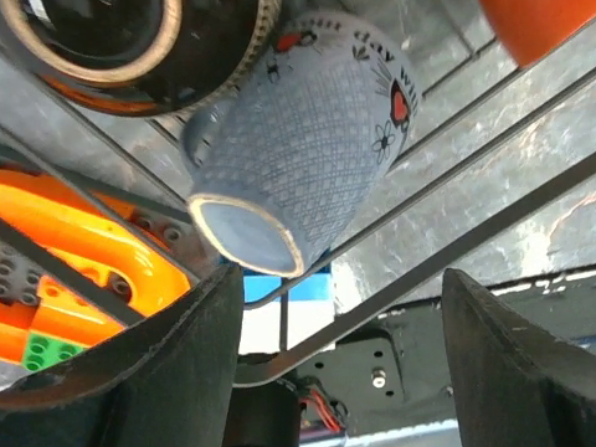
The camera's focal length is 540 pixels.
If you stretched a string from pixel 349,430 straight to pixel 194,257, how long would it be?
About 0.191 m.
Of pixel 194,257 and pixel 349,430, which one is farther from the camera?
Pixel 349,430.
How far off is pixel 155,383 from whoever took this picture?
About 0.081 m.
